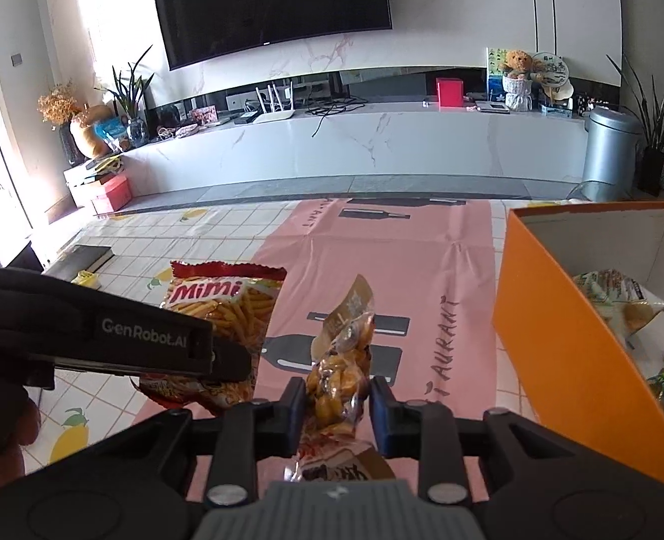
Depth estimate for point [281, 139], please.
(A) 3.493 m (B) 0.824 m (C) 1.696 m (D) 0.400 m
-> C
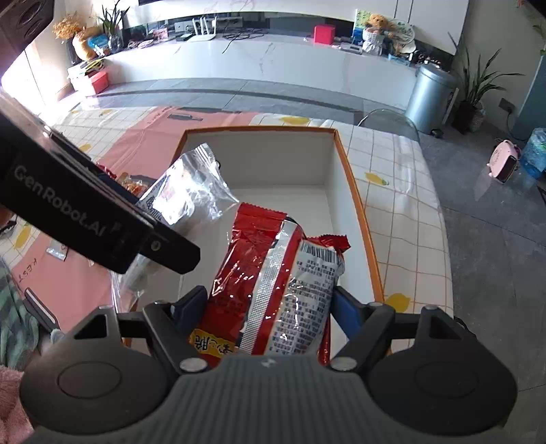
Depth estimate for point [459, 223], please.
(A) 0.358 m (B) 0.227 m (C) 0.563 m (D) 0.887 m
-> D
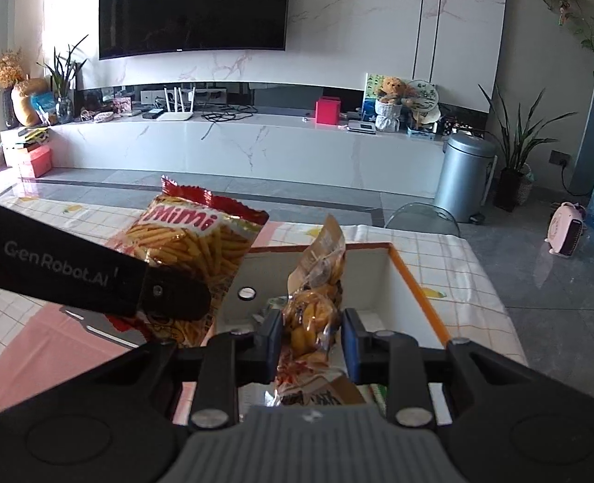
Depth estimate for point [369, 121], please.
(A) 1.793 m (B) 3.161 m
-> A
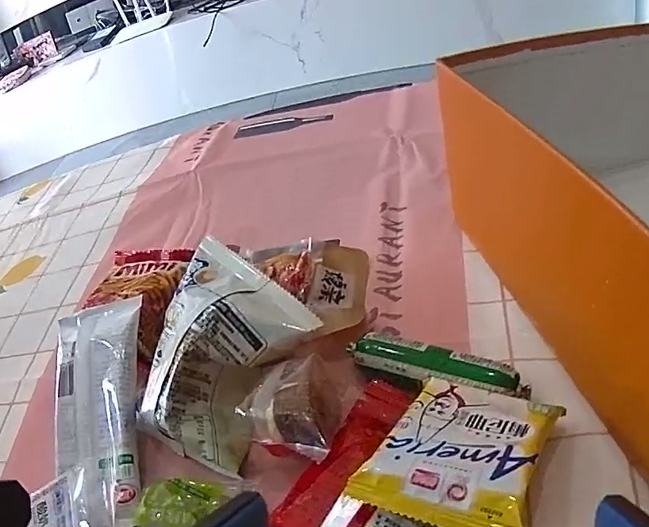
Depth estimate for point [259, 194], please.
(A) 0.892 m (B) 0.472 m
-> B
